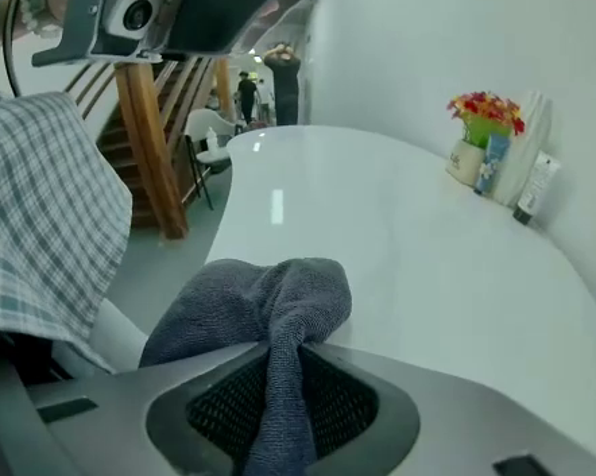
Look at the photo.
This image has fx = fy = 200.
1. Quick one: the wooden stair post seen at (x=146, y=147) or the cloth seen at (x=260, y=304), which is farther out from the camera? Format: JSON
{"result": "wooden stair post"}
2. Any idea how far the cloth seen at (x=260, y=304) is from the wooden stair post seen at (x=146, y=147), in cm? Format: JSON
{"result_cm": 130.6}
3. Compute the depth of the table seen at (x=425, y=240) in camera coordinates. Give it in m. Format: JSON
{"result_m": 0.207}
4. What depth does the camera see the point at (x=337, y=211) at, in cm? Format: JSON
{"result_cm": 25.0}
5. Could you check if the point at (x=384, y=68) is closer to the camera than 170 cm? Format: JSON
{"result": true}
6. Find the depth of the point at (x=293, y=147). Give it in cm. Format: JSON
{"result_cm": 49.2}
